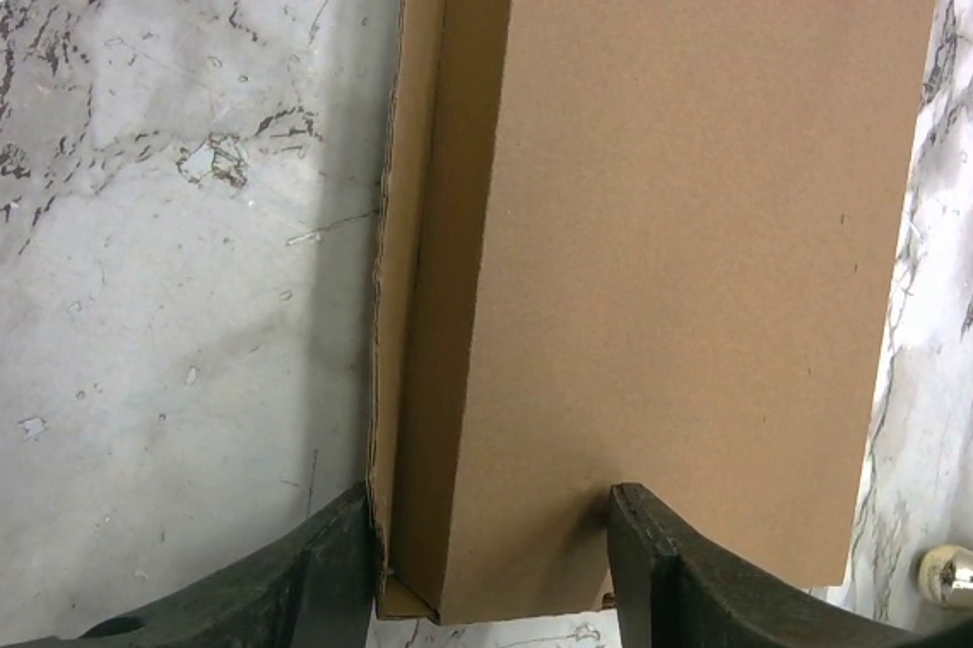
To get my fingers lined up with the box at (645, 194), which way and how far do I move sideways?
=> Right: 3.3 cm
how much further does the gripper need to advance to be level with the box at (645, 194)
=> 4.6 cm
